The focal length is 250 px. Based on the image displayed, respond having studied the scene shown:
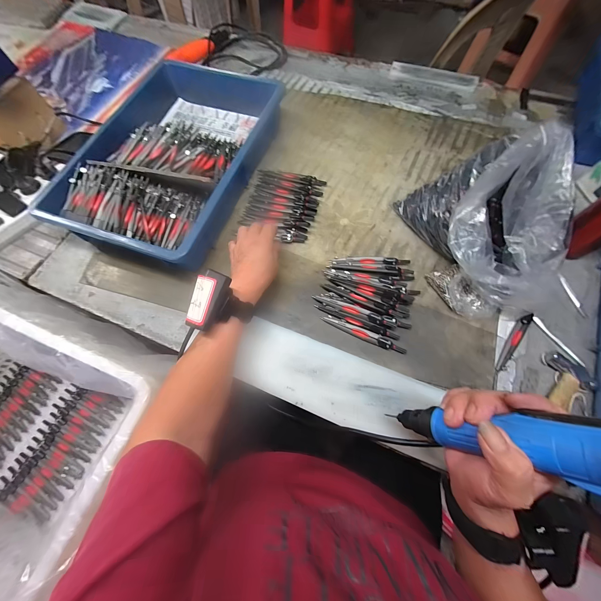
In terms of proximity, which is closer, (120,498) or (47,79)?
(120,498)

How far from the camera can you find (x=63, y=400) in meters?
0.516

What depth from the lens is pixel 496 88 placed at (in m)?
0.588

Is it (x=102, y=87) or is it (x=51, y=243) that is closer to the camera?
(x=51, y=243)

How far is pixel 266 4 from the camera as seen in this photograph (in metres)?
1.670

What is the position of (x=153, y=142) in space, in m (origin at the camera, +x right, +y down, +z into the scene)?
(-0.275, -0.295, 0.474)

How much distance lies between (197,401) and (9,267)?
47.2 centimetres

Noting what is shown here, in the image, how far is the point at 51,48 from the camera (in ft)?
2.379

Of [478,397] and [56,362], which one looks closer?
[478,397]

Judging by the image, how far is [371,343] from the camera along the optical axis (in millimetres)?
376

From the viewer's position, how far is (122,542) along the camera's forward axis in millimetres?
159

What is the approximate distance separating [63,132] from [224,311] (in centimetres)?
67.7

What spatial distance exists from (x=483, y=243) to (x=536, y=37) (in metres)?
1.784

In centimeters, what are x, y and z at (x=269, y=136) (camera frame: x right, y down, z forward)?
(-6.5, -34.0, 52.7)

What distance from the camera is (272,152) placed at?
0.533 metres

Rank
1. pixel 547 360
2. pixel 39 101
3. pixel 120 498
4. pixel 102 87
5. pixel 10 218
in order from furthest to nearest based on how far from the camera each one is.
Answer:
pixel 102 87
pixel 39 101
pixel 10 218
pixel 547 360
pixel 120 498

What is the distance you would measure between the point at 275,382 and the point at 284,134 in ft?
1.670

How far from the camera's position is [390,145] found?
53.6 centimetres

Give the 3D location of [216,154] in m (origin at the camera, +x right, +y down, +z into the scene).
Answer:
(-0.155, -0.270, 0.469)

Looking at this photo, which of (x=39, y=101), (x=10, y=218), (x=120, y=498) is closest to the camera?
(x=120, y=498)

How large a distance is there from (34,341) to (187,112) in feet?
1.848

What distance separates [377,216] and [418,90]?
38.3cm

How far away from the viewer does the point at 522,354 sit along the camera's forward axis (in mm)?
371
